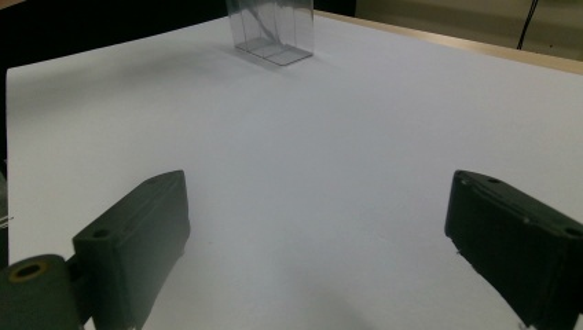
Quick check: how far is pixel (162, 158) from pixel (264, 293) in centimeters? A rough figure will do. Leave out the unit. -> 16
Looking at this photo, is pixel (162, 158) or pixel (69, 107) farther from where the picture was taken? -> pixel (69, 107)
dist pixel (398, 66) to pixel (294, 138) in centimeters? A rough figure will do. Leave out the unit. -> 19
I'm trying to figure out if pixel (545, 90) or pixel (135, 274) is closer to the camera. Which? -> pixel (135, 274)
